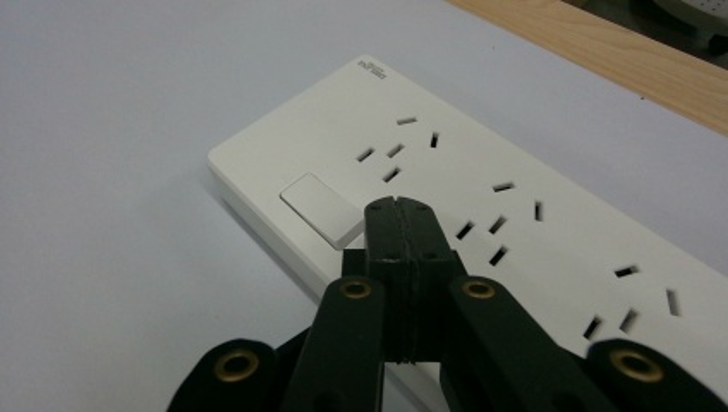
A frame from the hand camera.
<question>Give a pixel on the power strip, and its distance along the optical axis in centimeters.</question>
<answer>column 481, row 172, 13.1 centimeters</answer>
